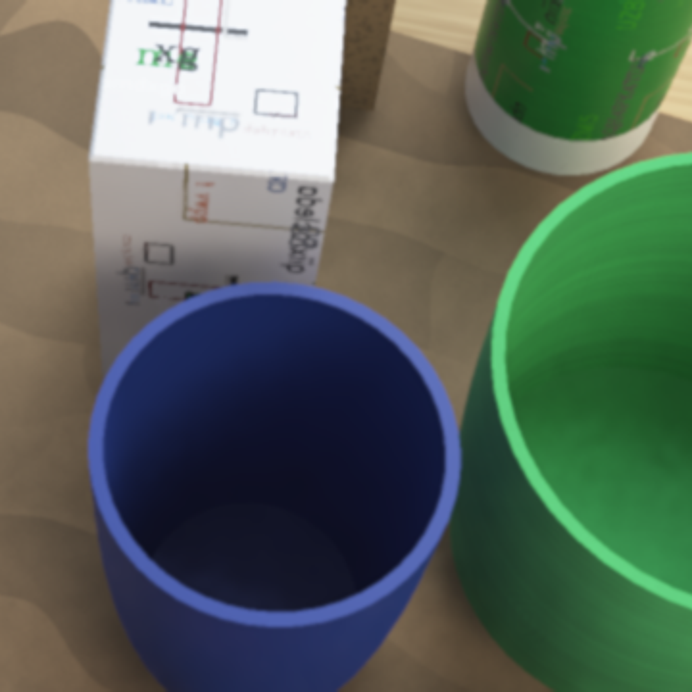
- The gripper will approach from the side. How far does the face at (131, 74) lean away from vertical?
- 90°
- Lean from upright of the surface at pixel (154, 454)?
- 4°
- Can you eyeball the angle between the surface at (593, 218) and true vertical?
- 1°
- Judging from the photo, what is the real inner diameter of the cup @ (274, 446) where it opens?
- 6 centimeters
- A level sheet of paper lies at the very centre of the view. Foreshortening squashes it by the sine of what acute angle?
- 63°
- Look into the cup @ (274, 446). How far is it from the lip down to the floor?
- 9 centimeters
